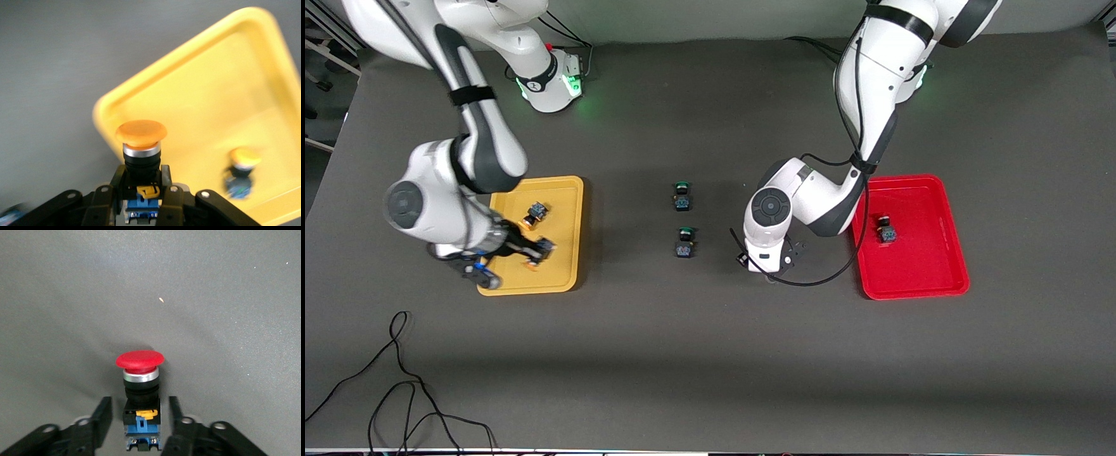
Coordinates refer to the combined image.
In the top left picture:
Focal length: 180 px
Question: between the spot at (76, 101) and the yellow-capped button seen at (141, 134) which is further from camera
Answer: the spot at (76, 101)

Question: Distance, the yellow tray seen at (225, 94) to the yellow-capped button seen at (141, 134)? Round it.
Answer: 19 centimeters

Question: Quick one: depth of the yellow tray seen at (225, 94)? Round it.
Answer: 27 centimeters

